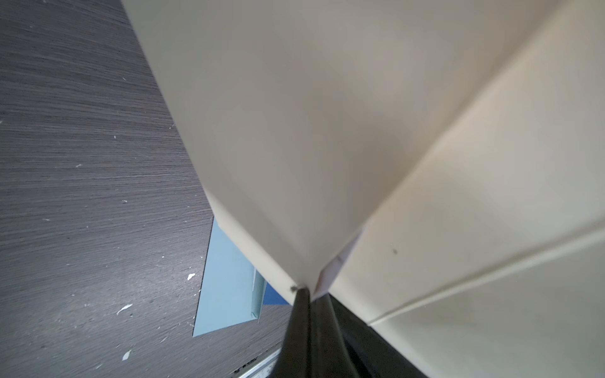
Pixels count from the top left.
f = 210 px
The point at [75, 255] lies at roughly 23 centimeters from the camera.
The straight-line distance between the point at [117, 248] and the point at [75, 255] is 3 centimeters.
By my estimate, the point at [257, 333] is 40 centimeters from the camera.
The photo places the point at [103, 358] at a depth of 25 centimeters.
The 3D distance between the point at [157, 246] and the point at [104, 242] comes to 5 centimeters.
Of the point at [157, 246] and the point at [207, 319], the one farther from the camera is the point at [207, 319].
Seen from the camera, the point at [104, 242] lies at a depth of 24 centimeters.
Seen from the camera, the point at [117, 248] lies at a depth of 25 centimeters.
